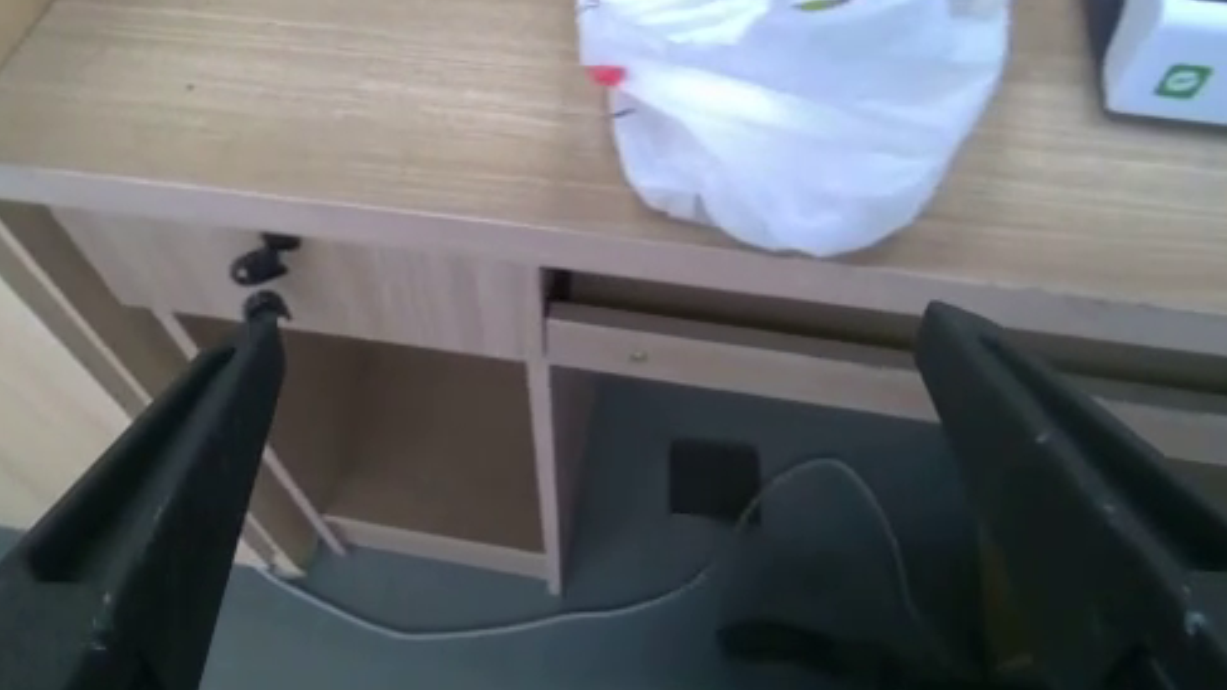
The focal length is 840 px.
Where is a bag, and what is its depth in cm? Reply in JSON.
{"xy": [797, 26], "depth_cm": 28.8}
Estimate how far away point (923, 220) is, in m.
0.379
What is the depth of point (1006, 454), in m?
0.104
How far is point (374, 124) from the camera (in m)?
0.426
